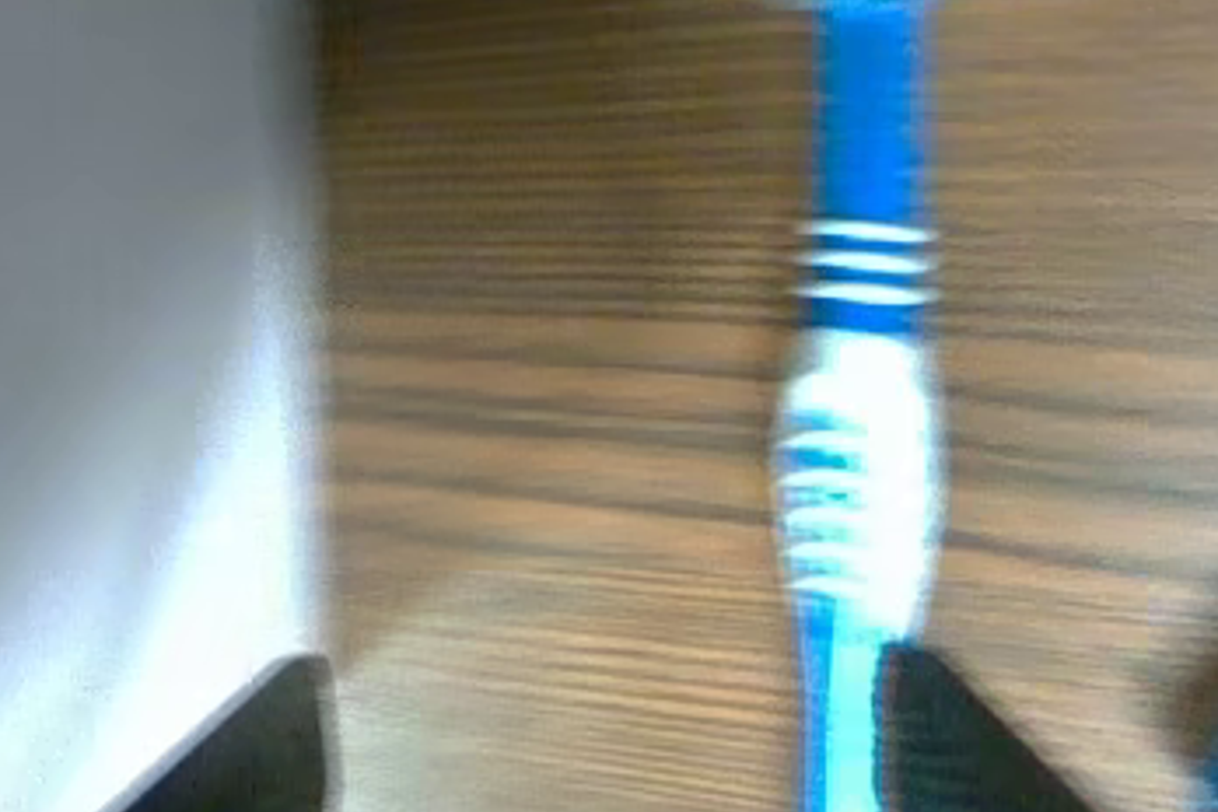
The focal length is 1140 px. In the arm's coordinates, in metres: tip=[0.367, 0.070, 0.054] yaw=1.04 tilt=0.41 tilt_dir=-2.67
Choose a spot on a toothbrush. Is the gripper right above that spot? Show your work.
Toothbrush: at (859, 379)
Going straight down, the gripper lands at: (744, 466)
Offset right in the picture ≈ 0.016 m
Offset up in the picture ≈ 0.015 m
Picture right, in the arm's axes = (cos(yaw), sin(yaw)) = (cos(1.04), sin(1.04)) = (0.506, 0.862)
Picture up, in the arm's axes = (-sin(yaw), cos(yaw)) = (-0.862, 0.506)
Move = offset right × picture right + offset up × picture up = 0.016 × (0.506, 0.862) + 0.015 × (-0.862, 0.506) = (-0.005, 0.021) m
New position = tip + move = (0.367, 0.070) + (-0.005, 0.021) = (0.362, 0.091) m
Length of the move = √((-0.005)² + 0.021²) = 0.022 m
Lined up (within 0.02 m)? 0.022 ≥ 0.02, so no
